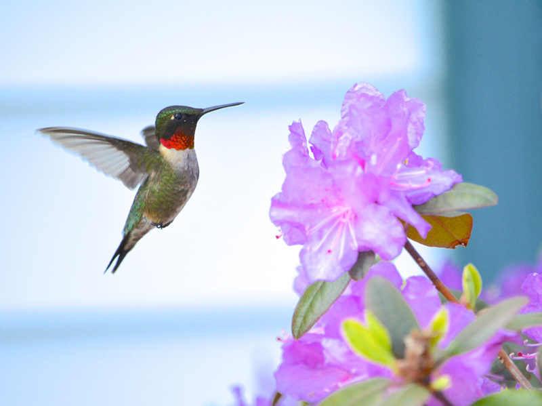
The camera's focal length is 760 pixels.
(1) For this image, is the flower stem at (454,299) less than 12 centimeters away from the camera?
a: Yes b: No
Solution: b: No
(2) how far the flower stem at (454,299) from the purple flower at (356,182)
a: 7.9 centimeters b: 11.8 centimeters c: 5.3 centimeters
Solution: c: 5.3 centimeters
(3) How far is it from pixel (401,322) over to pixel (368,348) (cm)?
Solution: 1.3 centimeters
